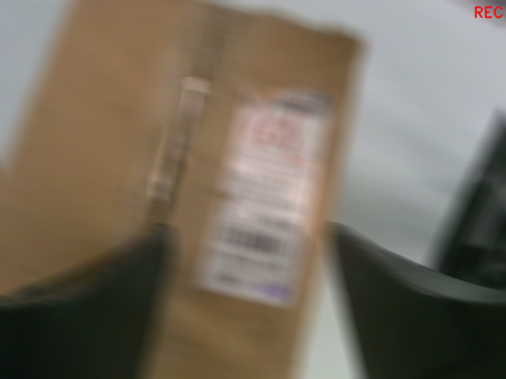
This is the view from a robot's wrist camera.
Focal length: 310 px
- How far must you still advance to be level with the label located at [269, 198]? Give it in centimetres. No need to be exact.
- about 3 cm
